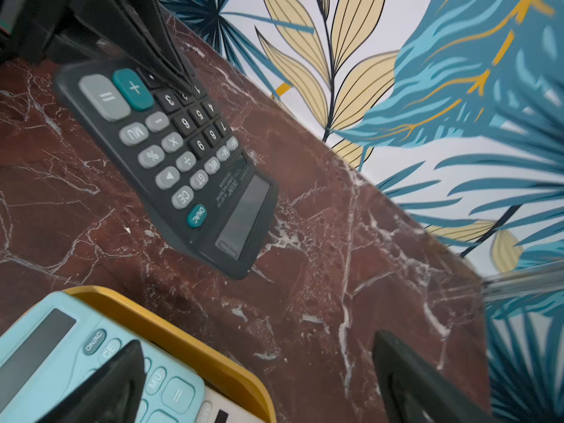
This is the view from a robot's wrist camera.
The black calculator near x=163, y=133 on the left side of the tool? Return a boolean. true
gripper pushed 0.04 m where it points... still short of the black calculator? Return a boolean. true
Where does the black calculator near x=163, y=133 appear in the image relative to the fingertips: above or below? above
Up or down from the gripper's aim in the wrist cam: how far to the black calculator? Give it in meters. 0.060 up
